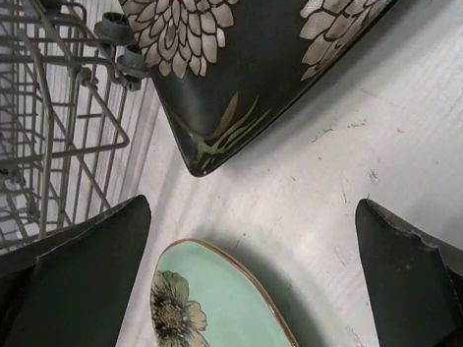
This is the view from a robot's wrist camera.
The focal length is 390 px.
the dish rack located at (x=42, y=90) left-right relation to gripper: left
distance from fingertips to the floral square plate located at (x=241, y=12): 13.1 centimetres
jaw tips to the dish rack forward along the tool axis: 10.2 centimetres
